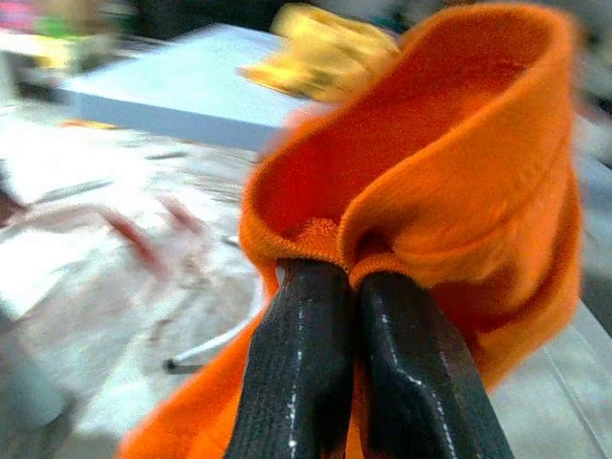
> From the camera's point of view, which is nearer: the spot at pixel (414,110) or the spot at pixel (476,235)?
It's the spot at pixel (476,235).
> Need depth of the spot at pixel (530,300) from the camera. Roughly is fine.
I'd estimate 9 cm.
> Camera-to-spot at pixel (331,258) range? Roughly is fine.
8 cm or so.
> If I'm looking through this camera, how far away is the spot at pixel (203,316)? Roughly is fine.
Depth: 112 cm.
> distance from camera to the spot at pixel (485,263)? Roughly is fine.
Around 8 cm.
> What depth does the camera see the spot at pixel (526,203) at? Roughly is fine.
I'd estimate 7 cm.
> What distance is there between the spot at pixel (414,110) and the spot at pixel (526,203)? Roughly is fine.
I'd say 4 cm.
